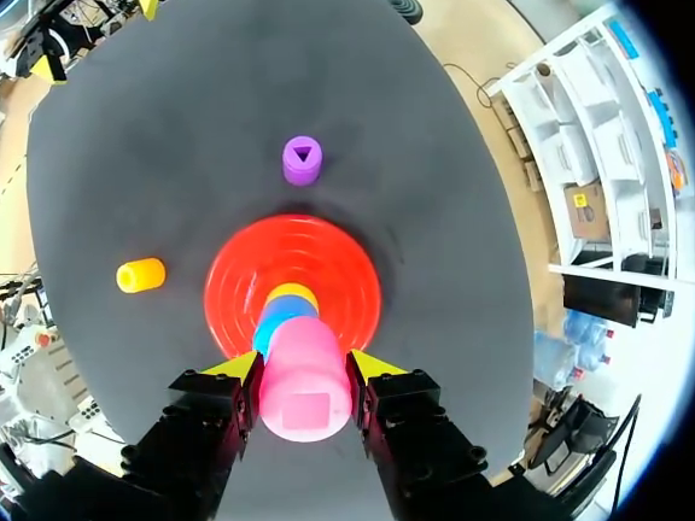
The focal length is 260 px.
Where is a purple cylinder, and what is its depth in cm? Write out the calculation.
Position in the image: (302, 154)
Edges: (282, 161), (321, 161)
Apparent span = 321 − 282 = 39 px
Real span ≈ 3.1 cm
Distance = focal length × real span ÷ apparent span = 260 × 3.1 ÷ 39 = 20.7 cm
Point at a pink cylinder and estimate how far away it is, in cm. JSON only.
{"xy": [305, 399], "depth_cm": 8.4}
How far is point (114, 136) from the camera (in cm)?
22.5
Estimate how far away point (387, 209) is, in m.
0.25
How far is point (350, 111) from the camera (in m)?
0.24
